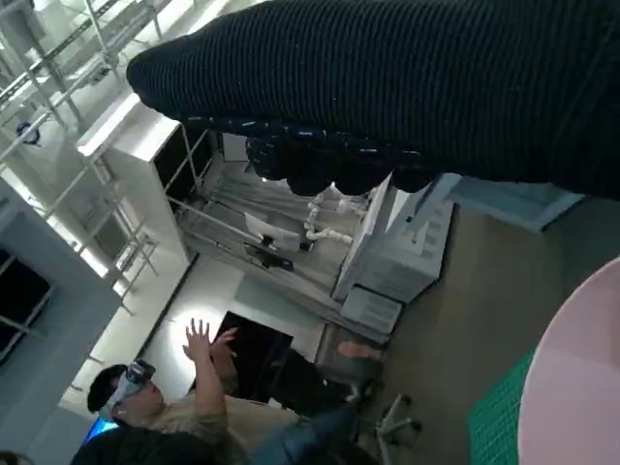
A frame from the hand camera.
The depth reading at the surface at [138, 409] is 119.7 centimetres.
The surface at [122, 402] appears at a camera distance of 118.3 centimetres.
